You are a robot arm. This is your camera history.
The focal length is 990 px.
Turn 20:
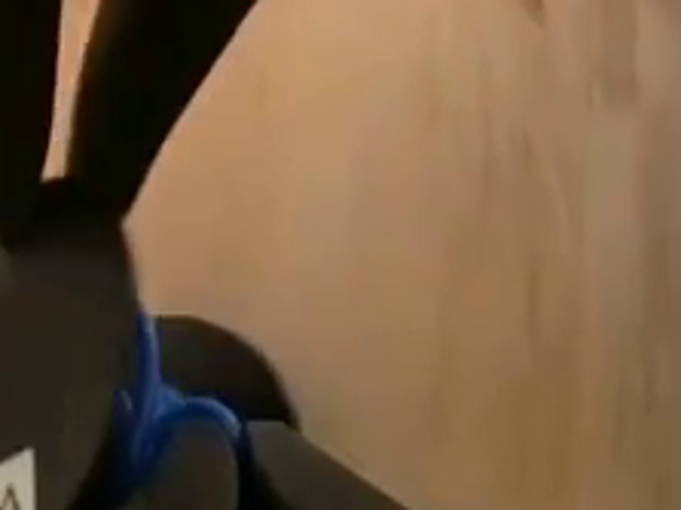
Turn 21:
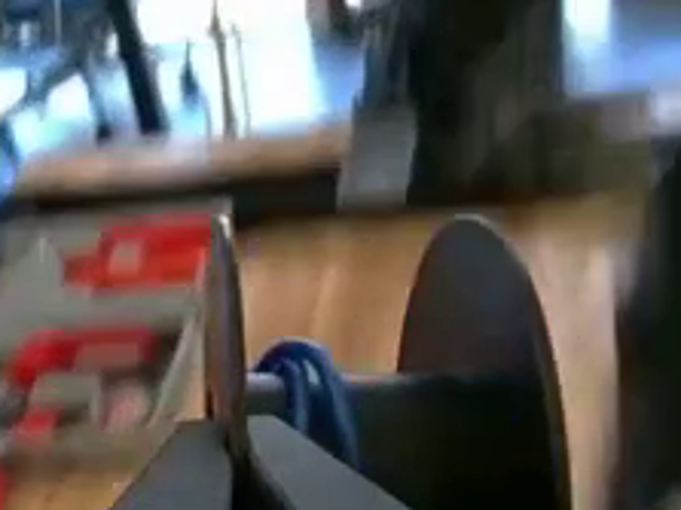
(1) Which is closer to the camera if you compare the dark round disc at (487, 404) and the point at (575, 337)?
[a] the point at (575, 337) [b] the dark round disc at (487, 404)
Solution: b
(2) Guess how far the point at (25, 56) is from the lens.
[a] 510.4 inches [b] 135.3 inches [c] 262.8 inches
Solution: b
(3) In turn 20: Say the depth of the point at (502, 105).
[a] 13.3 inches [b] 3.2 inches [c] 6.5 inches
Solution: c
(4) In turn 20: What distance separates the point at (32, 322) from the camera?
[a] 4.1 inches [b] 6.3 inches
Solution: a
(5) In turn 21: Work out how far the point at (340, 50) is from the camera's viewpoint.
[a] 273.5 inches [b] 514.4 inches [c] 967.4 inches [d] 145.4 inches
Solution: d
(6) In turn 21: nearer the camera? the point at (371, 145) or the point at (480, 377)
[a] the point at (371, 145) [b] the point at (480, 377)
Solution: b
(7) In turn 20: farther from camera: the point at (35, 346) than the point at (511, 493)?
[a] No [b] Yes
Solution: a
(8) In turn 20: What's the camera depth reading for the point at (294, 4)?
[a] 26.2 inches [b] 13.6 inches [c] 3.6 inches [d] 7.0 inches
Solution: d
